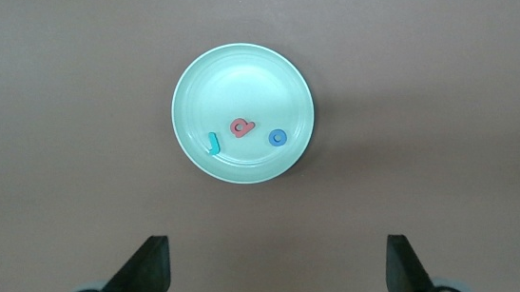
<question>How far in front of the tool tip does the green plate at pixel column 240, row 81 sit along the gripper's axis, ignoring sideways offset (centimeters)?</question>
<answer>36.8 cm.</answer>
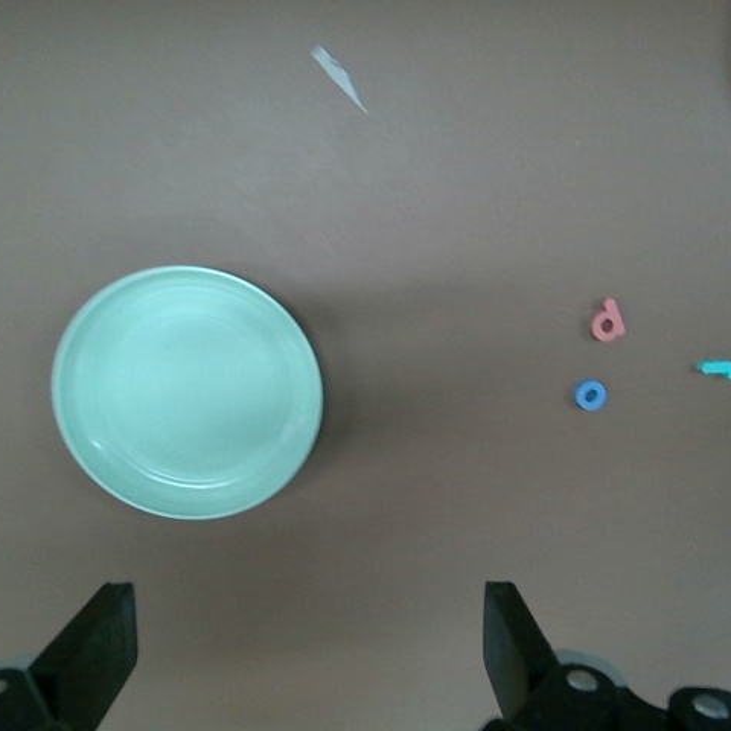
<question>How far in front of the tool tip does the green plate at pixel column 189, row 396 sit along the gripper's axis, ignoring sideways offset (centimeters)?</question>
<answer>30.2 cm.</answer>
